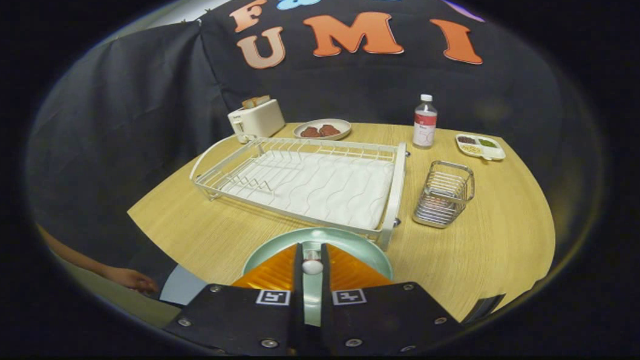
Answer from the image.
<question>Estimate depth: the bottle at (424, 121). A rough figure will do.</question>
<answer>About 44cm.</answer>
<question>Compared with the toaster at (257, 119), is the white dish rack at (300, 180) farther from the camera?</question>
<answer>No.</answer>
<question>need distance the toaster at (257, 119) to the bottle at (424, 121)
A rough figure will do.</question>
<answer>About 53cm.</answer>
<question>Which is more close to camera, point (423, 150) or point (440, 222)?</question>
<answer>Point (440, 222).</answer>
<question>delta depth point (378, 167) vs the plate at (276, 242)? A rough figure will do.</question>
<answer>About 16cm.</answer>
